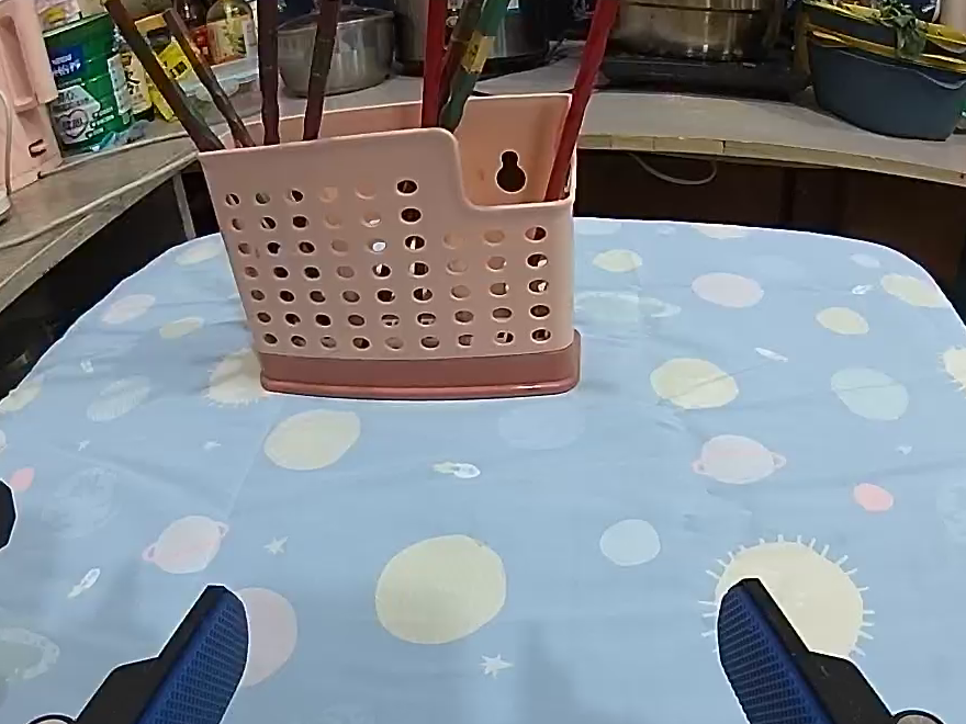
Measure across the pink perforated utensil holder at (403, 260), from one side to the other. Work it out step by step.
True size: about 16.1 cm
Edge pixels: (383, 105), (396, 397)
Apparent size = sqrt((396 - 383)^2 + (397 - 105)^2) = 292 px
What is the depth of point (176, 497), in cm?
32.2
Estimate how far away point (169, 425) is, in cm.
37.1
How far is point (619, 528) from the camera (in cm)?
28.4
